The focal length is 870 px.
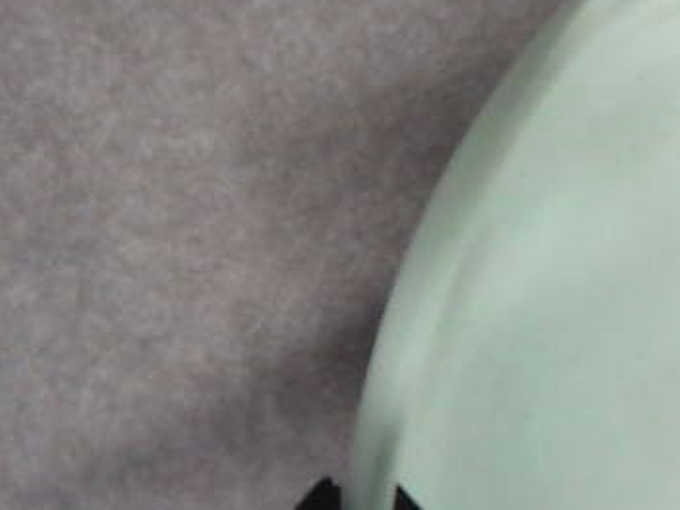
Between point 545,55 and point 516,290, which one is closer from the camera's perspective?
point 545,55

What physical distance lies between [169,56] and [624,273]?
0.103 metres

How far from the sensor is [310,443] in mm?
206

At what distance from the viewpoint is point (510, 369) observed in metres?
0.140

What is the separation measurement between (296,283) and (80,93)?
6.1 centimetres

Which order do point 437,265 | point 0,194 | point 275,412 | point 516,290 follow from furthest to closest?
point 275,412, point 0,194, point 516,290, point 437,265

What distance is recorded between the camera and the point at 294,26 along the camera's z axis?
19.2 cm

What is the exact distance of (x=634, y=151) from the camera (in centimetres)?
14.3

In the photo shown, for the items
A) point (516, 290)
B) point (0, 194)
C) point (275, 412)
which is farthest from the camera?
point (275, 412)

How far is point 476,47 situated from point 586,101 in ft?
0.243

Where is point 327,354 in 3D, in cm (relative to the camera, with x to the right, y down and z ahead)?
(-0.3, 2.3, 20.4)

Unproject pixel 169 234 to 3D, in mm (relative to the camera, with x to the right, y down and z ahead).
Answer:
(-37, -4, 191)

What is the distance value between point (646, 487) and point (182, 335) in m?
0.102

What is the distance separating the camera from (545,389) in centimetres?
14.5

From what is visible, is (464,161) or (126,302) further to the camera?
(126,302)

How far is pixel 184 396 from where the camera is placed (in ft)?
0.647

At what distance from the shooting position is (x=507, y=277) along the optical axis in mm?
135

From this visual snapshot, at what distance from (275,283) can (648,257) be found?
0.083 meters

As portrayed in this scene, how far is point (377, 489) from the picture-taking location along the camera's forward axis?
0.100 m

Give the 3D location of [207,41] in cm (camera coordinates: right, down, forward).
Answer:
(-2.8, -4.5, 18.8)

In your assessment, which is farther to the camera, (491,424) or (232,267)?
(232,267)

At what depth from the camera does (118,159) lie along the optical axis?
0.613 ft
